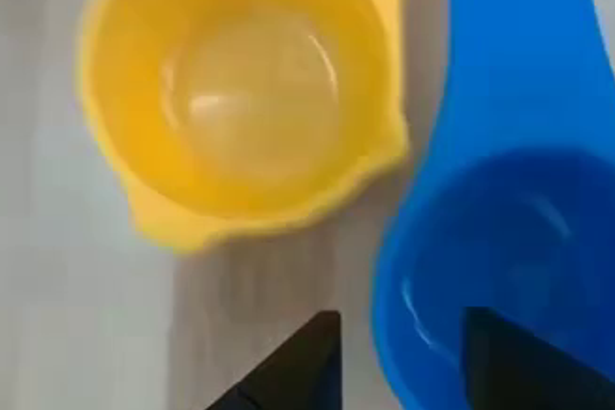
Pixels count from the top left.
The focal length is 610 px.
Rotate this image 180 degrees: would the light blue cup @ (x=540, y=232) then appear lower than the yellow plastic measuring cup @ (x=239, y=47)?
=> no
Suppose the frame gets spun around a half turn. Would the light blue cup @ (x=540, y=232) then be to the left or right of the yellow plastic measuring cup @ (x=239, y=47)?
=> left
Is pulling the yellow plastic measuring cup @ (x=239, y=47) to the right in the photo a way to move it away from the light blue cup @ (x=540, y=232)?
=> no
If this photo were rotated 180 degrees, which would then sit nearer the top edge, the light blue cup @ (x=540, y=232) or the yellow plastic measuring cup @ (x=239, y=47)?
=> the light blue cup
